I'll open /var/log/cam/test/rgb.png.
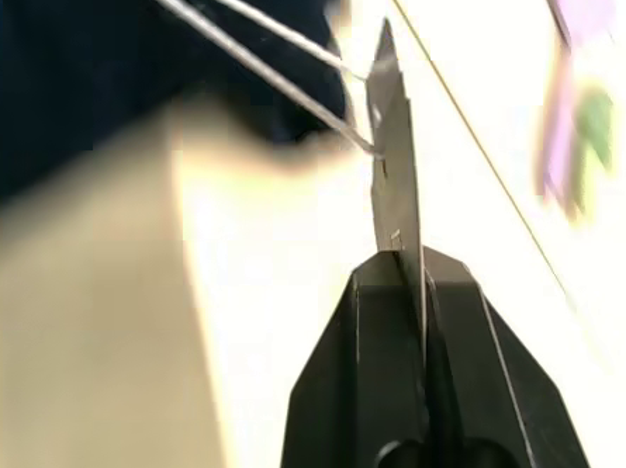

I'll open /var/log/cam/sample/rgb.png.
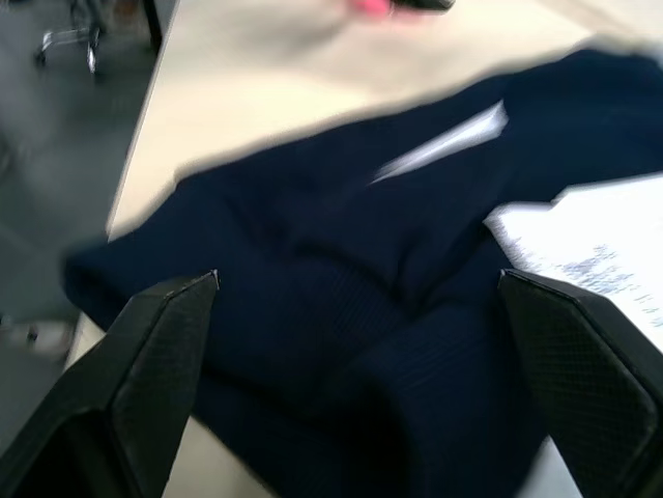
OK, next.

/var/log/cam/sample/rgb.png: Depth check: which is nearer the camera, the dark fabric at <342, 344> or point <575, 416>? point <575, 416>
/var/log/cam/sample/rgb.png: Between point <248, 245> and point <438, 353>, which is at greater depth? point <248, 245>
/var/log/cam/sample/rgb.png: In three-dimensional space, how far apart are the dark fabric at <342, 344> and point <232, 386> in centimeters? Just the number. 2.8
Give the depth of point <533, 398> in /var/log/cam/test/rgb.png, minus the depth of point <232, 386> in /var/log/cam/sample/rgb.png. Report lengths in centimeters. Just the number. -3.6
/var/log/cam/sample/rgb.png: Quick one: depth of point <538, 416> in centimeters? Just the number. 8.9
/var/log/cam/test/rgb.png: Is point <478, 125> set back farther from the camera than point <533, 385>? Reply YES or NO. YES
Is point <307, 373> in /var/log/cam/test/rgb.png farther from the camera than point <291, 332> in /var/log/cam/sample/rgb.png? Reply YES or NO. NO
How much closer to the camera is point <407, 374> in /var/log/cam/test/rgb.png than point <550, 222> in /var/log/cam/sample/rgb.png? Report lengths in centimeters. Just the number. 6.1
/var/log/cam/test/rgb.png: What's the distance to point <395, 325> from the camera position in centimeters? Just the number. 7.0
